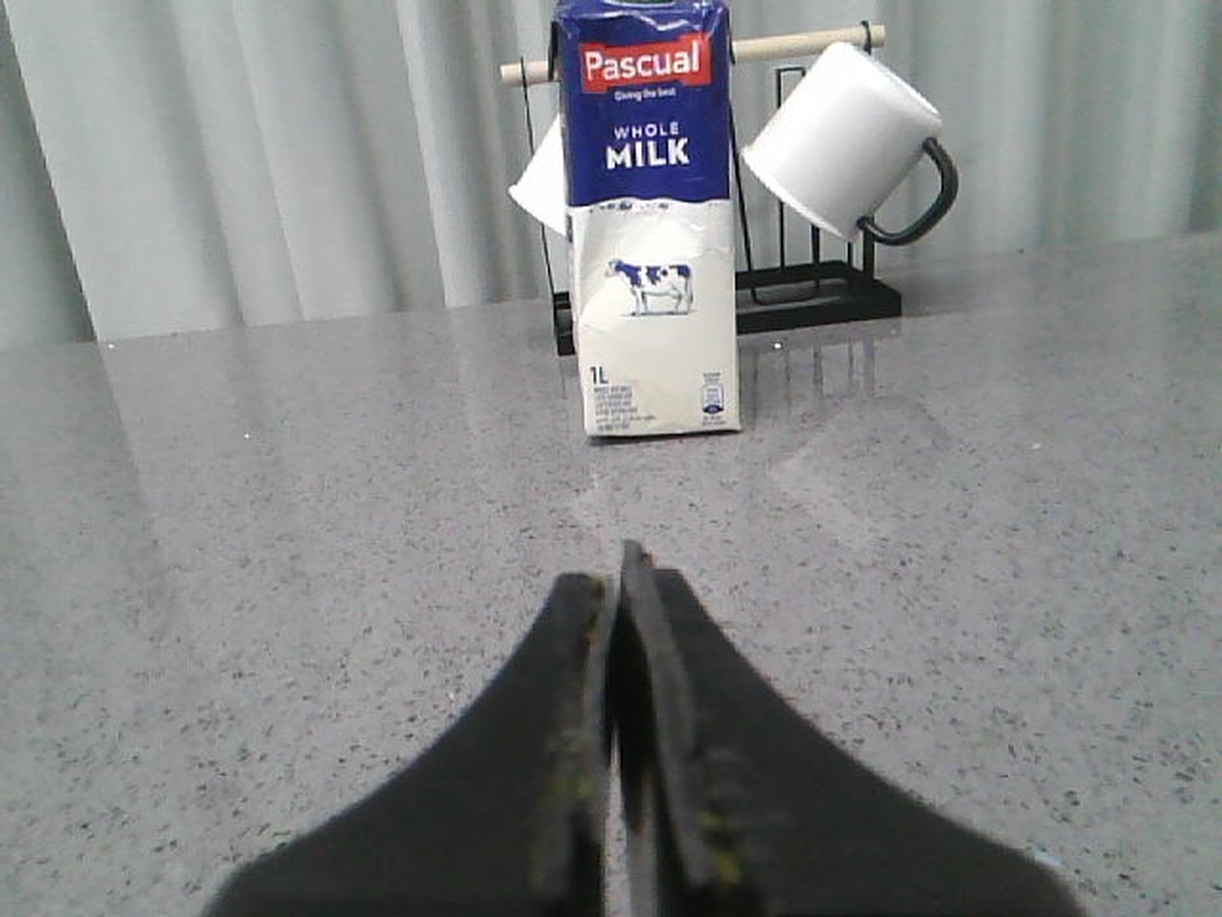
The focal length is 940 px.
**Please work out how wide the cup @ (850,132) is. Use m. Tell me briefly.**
I'd estimate 0.113 m.

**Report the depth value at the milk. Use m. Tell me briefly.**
Somewhere near 0.388 m.

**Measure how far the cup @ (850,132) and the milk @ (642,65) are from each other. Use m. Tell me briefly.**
Roughly 0.194 m in a straight line.

